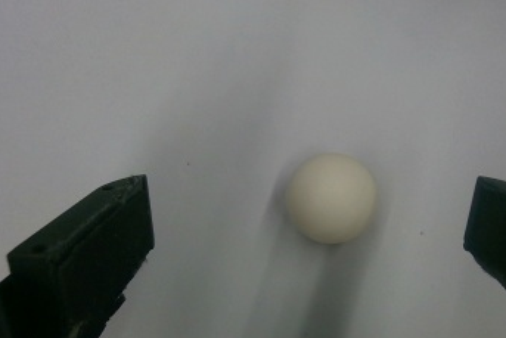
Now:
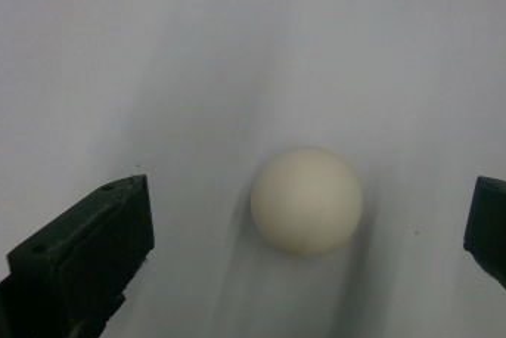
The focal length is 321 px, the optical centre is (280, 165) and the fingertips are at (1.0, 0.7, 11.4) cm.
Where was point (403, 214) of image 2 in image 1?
[411, 216]
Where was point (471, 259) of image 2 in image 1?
[471, 258]
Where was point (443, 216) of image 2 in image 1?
[446, 219]
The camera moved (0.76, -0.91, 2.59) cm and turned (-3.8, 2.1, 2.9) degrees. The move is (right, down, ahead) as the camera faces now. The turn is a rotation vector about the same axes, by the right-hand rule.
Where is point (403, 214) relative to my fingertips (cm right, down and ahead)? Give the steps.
Match in image 1: (411, 216)
Lens distortion: small
With the camera's turn undone = (411, 216) rotated by (3.8, -2.1, -2.9) degrees = (398, 188)
Parallax in y = 188 − 214 = -26 px
Pixels from centre = 188 − 165 = 23 px
Depth = (focal length × move down − pixels from centre × move ahead) / parallax = (321 × (-0.91) − 23 × 2.59) / (-26) = (-292.11 − 59.57) / (-26) = -351.68 / (-26) = 13.5 cm
Right of the camera = (x − centre x) × depth / focal length = (403 − 280) × 13.5 / 321 = 5.2 cm
Down from the camera = (y − centre y) × depth / focal length = (214 − 165) × 13.5 / 321 = 2.1 cm
From the fingertips = (right, down, depth) − fingertips = (5.2, 2.1, 13.5) − (1.0, 0.7, 11.4) = (4.2, 1.4, 2.1) cm
Between the fingers? no
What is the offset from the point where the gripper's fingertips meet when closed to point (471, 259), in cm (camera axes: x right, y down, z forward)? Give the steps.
Match in image 1: (471, 258)
Lens distortion: small
With the camera's turn undone = (471, 258) rotated by (3.8, -2.1, -2.9) degrees = (456, 225)
Parallax in y = 225 − 259 = -34 px
Pixels from centre = 225 − 165 = 60 px
Depth = (focal length × move down − pixels from centre × move ahead) / parallax = (321 × (-0.91) − 60 × 2.59) / (-34) = (-292.11 − 155.4) / (-34) = -447.51 / (-34) = 13.2 cm
Right of the camera = (x − centre x) × depth / focal length = (471 − 280) × 13.2 / 321 = 7.9 cm
Down from the camera = (y − centre y) × depth / focal length = (259 − 165) × 13.2 / 321 = 3.9 cm
From the fingertips = (right, down, depth) − fingertips = (7.9, 3.9, 13.2) − (1.0, 0.7, 11.4) = (6.9, 3.2, 1.8) cm
Between the fingers? no
